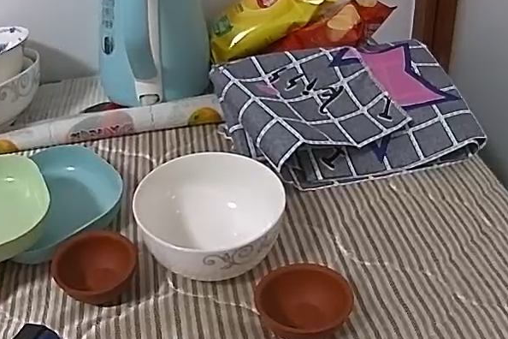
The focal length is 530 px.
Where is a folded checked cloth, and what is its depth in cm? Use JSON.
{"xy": [347, 115], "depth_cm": 56.9}
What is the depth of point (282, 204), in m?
0.42
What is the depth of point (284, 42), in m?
0.67
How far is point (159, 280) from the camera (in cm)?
42.3
